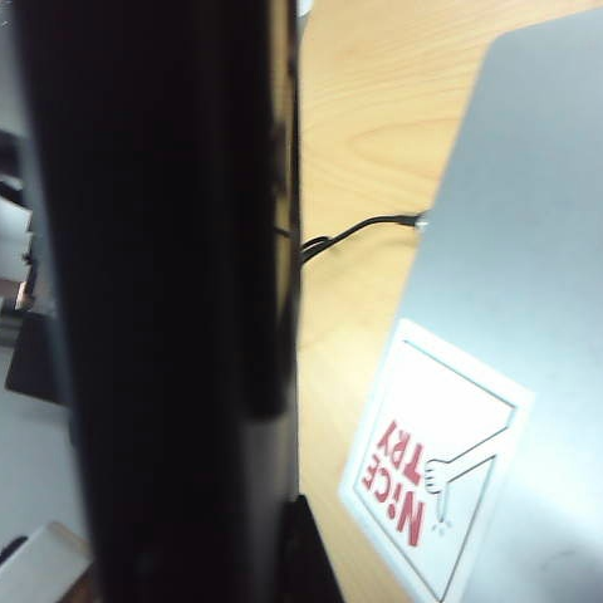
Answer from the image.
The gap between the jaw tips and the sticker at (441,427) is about 14 centimetres.
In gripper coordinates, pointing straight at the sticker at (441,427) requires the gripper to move down.
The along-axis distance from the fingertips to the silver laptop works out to 10 centimetres.
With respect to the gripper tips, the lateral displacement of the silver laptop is 9 centimetres right.
